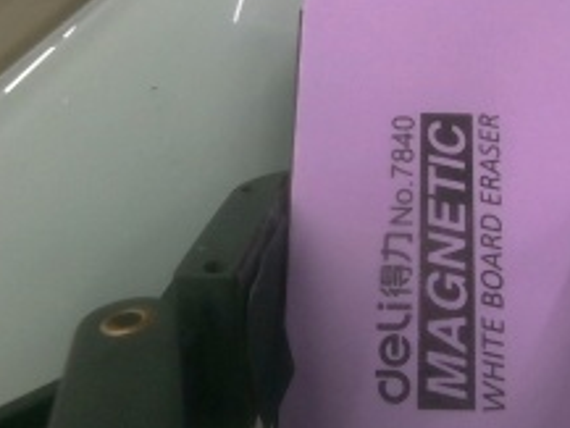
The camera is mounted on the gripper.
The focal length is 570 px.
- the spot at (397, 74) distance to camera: 83 millimetres.
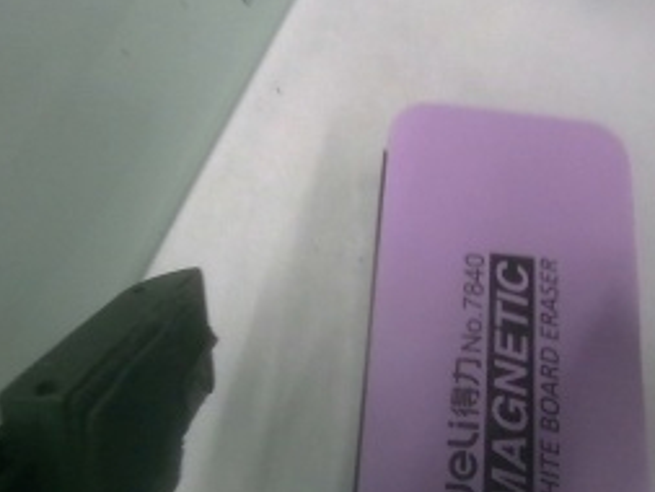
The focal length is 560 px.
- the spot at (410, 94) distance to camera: 148 millimetres.
